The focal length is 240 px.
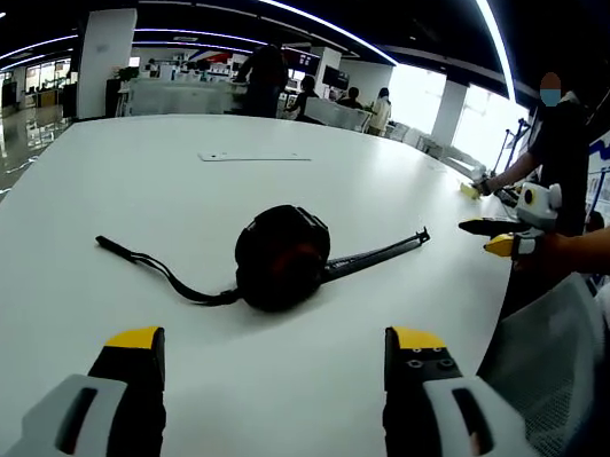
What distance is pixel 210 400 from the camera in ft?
0.422

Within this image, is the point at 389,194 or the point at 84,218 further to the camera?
the point at 389,194

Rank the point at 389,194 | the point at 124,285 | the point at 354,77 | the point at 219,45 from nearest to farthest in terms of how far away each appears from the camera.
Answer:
the point at 124,285
the point at 389,194
the point at 219,45
the point at 354,77

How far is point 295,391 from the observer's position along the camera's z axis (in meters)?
0.153

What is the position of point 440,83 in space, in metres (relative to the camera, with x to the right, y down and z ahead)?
(3.545, -3.612, 4.594)

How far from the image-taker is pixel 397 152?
1230mm

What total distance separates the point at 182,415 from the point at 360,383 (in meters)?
0.140

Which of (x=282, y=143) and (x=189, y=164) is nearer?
(x=189, y=164)

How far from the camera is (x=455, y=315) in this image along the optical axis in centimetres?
26.2

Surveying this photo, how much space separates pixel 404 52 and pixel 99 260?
674.9cm

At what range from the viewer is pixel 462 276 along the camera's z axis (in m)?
0.346

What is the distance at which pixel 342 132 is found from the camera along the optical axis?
1.280 m

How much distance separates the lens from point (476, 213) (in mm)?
719

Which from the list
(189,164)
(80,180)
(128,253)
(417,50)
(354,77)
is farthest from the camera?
(354,77)

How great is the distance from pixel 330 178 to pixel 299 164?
0.290ft

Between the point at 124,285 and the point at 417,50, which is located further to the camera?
the point at 417,50

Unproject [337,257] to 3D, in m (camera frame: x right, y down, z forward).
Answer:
(0.042, 0.037, 0.309)

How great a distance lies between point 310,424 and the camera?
0.433 feet

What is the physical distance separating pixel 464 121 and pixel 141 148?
6.229 m

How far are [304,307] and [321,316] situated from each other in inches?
0.76

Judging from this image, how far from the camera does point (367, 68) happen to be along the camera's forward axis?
579.8 cm

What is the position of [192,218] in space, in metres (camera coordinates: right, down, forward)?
(-0.149, -0.013, 0.296)

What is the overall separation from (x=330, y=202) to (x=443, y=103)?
6.192m
